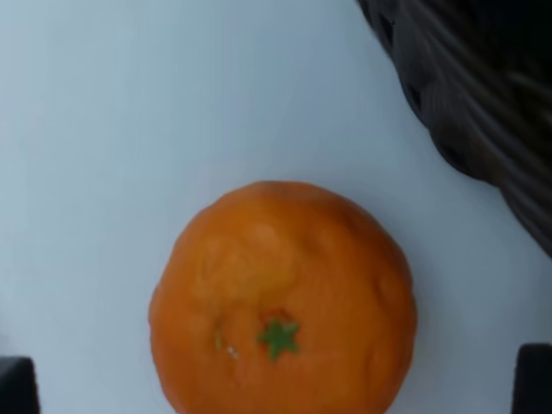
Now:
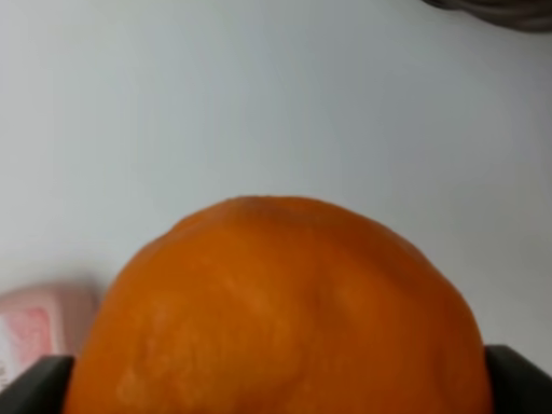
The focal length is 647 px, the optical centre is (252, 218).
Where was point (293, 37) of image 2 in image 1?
[320, 124]
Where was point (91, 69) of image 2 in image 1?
[79, 59]
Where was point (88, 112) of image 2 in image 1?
[56, 106]
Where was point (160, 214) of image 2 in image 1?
[93, 255]
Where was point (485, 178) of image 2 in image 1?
[458, 355]
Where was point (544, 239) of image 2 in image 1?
out of view
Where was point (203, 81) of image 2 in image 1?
[203, 128]
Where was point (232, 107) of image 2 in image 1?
[224, 170]
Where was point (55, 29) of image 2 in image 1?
out of view
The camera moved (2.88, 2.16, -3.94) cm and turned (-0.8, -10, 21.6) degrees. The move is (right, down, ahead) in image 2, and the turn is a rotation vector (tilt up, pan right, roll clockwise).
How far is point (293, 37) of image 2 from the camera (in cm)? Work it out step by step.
In image 1: (320, 124)
Lens distortion: small
With the camera's turn undone = (320, 124) rotated by (0.8, 10, -21.6) degrees = (392, 72)
Parallax in x = 392 - 293 = 99 px
Pixels from centre = 392 - 252 = 140 px
Depth = (focal length * move right - pixels from centre * move ahead) / parallax = (647 * 2.88 - 140 * (-3.94)) / 99 = (1863.36 - (-551.6)) / 99 = 2414.96 / 99 = 24.4 cm
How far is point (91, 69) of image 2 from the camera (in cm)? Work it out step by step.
In image 1: (79, 59)
Lens distortion: small
With the camera's turn undone = (79, 59) rotated by (0.8, 10, -21.6) degrees = (147, 107)
Parallax in x = 147 - 91 = 56 px
Pixels from centre = 147 - 252 = -105 px
Depth = (focal length * move right - pixels from centre * move ahead) / parallax = (647 * 2.88 - (-105) * (-3.94)) / 56 = (1863.36 - 413.7) / 56 = 1449.66 / 56 = 25.9 cm
